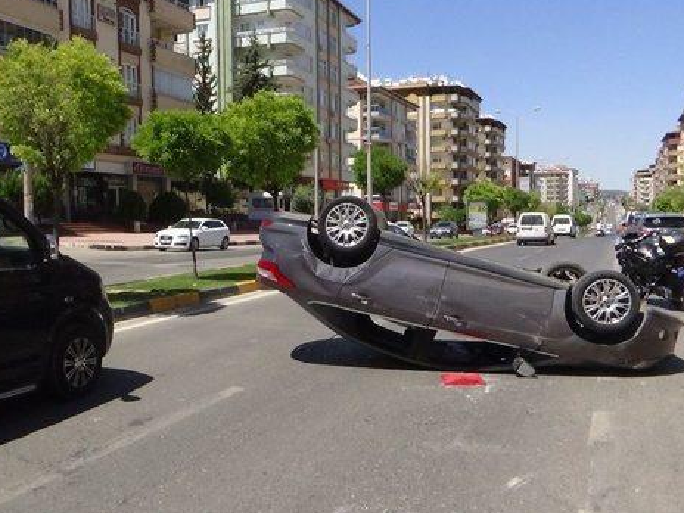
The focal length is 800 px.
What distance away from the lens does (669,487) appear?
461 cm

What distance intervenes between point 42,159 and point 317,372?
7558 millimetres

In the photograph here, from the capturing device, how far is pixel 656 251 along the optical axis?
12.1 meters

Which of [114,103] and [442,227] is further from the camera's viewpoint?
[442,227]

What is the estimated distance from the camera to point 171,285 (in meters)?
15.6

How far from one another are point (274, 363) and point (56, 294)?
263 cm

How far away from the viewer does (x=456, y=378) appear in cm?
748

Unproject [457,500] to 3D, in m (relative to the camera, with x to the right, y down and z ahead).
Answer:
(0.63, 1.32, 4.39)

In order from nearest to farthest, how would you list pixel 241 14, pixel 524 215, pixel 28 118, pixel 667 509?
pixel 667 509 → pixel 28 118 → pixel 524 215 → pixel 241 14

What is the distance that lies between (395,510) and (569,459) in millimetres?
1455

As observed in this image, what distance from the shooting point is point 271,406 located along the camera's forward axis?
6.48 m

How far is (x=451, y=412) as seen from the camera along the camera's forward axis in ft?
20.6

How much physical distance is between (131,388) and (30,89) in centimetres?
699

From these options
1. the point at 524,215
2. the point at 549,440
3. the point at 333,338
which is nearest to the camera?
the point at 549,440

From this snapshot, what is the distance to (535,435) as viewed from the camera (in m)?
5.65

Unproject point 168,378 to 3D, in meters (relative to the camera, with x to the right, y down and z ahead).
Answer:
(-1.64, 1.15, 7.57)

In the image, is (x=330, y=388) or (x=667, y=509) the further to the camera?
(x=330, y=388)

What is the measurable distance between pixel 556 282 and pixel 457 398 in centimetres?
172

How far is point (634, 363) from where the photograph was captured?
24.6 ft

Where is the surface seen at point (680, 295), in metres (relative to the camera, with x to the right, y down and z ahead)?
(5.12, 0.59, 12.39)

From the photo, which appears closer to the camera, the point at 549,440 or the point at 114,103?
the point at 549,440

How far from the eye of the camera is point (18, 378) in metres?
5.92

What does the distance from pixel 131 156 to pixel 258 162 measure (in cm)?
1163
